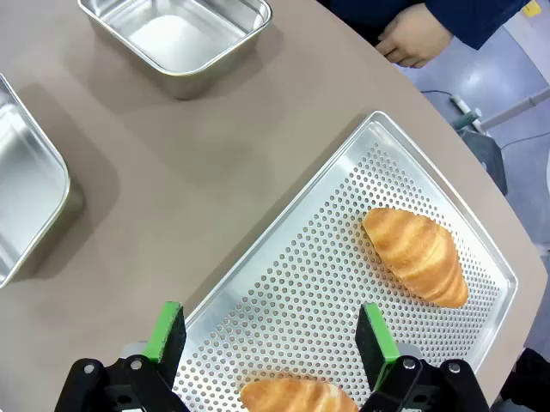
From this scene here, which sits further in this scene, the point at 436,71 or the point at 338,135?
the point at 436,71

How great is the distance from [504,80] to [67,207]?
253.2 cm

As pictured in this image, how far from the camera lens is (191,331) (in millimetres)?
243

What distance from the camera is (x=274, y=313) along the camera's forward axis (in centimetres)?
26.0

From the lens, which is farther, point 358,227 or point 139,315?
point 358,227

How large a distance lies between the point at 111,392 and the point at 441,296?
0.283 m

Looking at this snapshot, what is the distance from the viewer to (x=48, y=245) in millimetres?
208

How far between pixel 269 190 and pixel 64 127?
0.210 meters

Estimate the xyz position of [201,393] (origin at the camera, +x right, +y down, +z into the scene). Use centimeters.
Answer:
(-6.6, 16.1, 23.7)

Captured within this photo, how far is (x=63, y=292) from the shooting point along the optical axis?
224 millimetres

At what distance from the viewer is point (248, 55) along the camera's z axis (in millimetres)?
290

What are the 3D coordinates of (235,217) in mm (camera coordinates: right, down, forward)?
(-34, 5, 267)

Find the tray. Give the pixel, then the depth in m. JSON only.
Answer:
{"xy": [318, 284], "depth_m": 0.272}

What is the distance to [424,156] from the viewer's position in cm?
30.8

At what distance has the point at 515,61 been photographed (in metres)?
1.784

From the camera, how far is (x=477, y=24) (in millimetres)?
314

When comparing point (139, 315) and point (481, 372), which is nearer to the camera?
point (139, 315)

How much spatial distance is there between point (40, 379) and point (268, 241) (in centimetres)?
26.4
